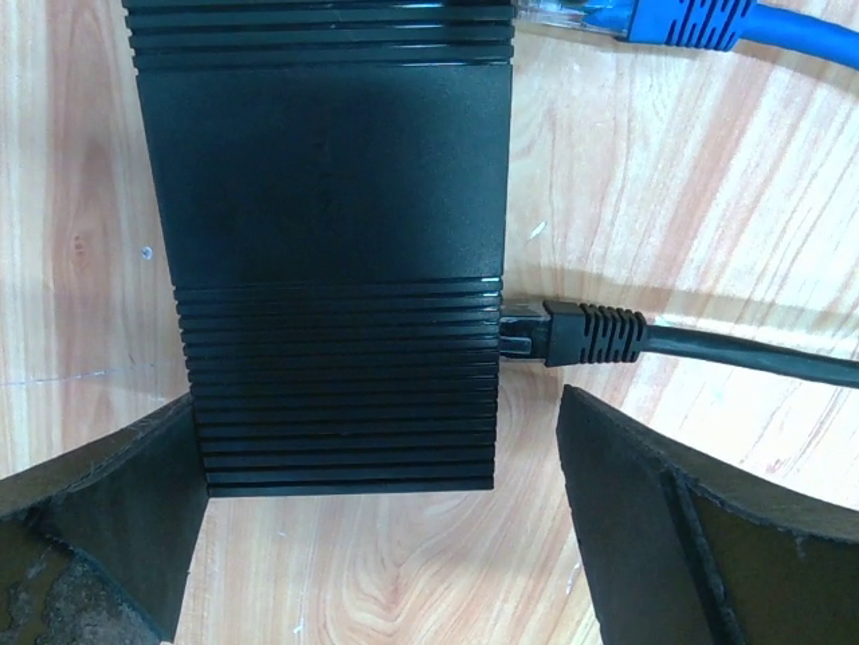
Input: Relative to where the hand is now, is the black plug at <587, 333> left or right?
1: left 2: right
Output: 2: right
